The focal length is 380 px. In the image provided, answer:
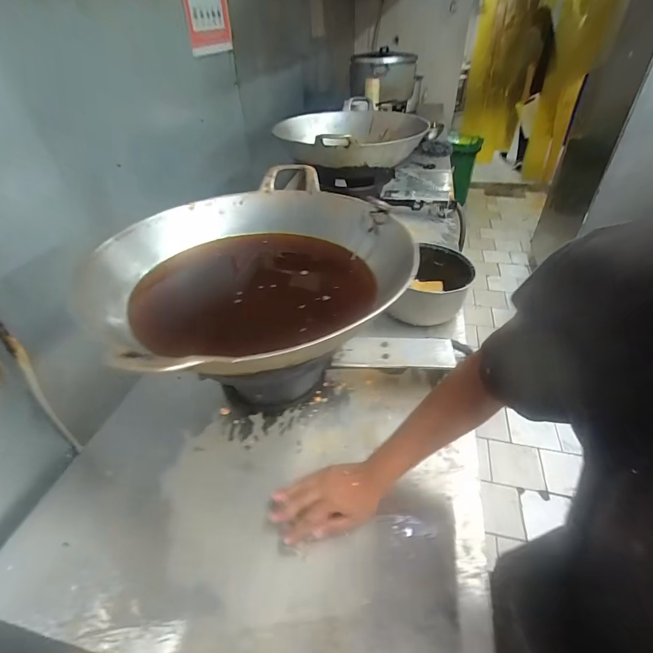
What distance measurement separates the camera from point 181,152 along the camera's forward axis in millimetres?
1551

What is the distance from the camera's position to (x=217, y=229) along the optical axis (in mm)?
824

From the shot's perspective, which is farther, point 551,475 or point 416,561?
point 551,475

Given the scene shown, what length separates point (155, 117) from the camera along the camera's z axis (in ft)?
4.422

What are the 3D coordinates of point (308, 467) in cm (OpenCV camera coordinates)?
(-3.1, 24.2, 64.6)

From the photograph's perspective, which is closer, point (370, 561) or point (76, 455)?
point (370, 561)

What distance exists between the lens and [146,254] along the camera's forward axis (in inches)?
30.44

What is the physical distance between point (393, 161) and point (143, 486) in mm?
1101

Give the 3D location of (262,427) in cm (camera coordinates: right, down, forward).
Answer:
(-12.0, 19.0, 70.7)

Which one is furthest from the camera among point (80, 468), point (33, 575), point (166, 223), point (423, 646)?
point (166, 223)

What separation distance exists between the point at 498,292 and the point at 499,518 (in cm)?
131.6

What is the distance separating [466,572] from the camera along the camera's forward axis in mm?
517

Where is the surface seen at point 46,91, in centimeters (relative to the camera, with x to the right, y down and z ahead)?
(-93.8, -78.8, 125.9)

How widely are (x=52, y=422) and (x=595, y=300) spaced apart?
31.88 inches

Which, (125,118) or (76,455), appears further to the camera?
(125,118)

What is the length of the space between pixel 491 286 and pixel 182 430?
2.150m

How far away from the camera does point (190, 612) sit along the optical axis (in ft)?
1.617

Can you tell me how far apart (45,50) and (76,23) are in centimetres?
19.5

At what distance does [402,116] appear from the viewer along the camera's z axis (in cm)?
140.5

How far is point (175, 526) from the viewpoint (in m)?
0.579

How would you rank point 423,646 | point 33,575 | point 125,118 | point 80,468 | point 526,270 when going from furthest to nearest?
point 526,270 → point 125,118 → point 80,468 → point 33,575 → point 423,646

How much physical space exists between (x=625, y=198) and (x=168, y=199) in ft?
6.948

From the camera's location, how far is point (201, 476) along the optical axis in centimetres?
63.5
